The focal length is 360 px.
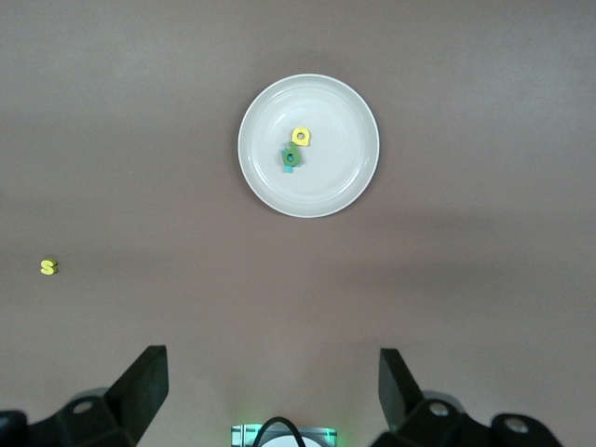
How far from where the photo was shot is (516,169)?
0.537m

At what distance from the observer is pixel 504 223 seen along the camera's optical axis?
56.0 cm

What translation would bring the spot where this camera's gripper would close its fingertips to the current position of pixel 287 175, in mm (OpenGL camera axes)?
(-9, 133, -371)

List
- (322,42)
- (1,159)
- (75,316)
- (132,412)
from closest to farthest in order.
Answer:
(132,412), (322,42), (1,159), (75,316)

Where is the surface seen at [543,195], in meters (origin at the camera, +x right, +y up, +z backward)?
(0.373, 0.046, -0.548)

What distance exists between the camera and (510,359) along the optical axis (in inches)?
24.58

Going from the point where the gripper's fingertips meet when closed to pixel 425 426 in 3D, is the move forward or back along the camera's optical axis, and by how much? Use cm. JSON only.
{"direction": "back", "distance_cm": 6.6}

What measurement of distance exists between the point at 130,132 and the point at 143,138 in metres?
0.020

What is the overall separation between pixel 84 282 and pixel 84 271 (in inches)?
0.78

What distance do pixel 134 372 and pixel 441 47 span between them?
0.536 m

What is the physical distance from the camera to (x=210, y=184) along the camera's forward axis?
0.543m

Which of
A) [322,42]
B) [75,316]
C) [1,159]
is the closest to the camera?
[322,42]

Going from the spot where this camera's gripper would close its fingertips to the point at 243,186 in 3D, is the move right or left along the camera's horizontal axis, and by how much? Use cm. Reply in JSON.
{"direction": "left", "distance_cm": 7.5}

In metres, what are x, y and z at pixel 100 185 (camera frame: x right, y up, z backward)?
(-0.303, 0.059, -0.542)

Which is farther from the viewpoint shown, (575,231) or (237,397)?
(237,397)

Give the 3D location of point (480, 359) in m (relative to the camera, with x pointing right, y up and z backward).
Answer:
(0.314, -0.236, -0.624)

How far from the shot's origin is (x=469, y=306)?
598 mm

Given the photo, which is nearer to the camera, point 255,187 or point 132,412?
point 132,412

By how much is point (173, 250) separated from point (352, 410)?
0.429 m

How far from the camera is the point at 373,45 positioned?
1.614ft

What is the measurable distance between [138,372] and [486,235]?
1.845ft

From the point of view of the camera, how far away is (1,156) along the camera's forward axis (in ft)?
1.740

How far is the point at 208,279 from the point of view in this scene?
58.4 cm

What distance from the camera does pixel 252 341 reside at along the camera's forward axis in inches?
24.21

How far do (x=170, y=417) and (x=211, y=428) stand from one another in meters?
0.078

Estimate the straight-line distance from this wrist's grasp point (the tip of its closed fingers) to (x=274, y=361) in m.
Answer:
0.497

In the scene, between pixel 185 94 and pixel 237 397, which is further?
pixel 237 397
